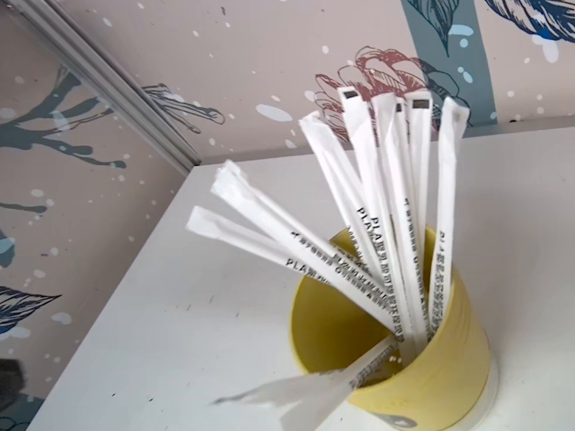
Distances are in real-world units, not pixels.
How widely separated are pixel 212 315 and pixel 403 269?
0.377 metres

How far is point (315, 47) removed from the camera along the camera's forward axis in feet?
1.879

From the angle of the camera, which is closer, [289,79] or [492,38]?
[492,38]

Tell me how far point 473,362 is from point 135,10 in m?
0.670

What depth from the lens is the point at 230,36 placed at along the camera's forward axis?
25.02 inches

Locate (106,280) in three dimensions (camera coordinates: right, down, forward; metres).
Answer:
(-0.307, 0.114, 0.815)

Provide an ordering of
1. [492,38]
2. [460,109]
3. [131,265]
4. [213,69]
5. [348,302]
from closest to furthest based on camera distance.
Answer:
[460,109], [348,302], [492,38], [213,69], [131,265]

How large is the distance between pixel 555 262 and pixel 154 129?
749 millimetres

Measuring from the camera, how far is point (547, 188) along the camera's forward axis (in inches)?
14.52

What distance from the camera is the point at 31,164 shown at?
0.749 meters

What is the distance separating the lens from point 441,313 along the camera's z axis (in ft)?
0.753

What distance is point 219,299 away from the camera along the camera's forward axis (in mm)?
577

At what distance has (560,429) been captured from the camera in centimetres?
24.9

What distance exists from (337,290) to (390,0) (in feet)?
1.156

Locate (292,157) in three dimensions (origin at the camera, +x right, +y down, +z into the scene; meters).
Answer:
(0.017, -0.088, 0.683)

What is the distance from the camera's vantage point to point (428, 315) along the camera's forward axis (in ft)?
0.828

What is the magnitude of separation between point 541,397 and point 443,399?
114 millimetres

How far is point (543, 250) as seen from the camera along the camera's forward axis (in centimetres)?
33.4

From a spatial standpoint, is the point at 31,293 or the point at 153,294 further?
the point at 31,293

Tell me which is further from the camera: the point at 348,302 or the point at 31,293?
the point at 31,293

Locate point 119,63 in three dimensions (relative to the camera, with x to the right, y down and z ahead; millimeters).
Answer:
(-268, -239, 798)

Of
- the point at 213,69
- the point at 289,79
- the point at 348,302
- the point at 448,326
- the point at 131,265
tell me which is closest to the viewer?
the point at 448,326

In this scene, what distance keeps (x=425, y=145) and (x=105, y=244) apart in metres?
0.714
